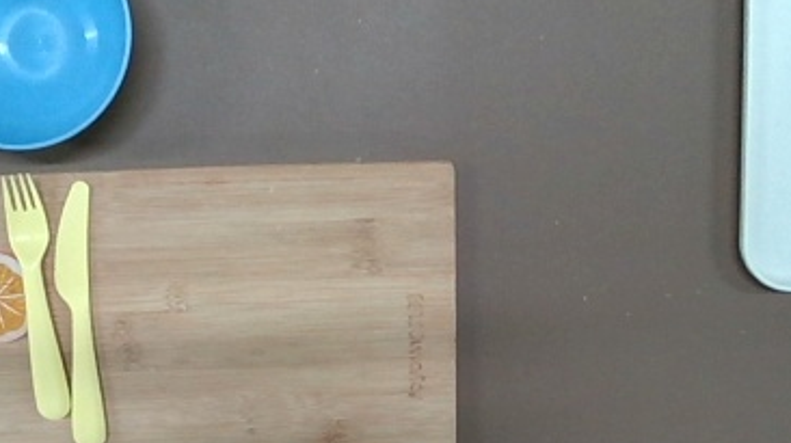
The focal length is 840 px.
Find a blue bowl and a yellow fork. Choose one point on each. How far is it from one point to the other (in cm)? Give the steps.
Blue bowl: pixel (16, 27), depth ≈ 51.5 cm
Yellow fork: pixel (42, 310), depth ≈ 53.4 cm
Offset across the image ≈ 17.6 cm
Depth offset = 53.4 − 51.5 = 1.9 cm
Distance = √(offset across the image² + depth offset²) = √(17.6² + 1.9²) = 17.7 cm
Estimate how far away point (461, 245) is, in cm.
54.8
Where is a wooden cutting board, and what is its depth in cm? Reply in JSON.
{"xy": [245, 357], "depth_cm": 54.4}
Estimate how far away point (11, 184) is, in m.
0.53
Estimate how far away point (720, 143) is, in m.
0.54
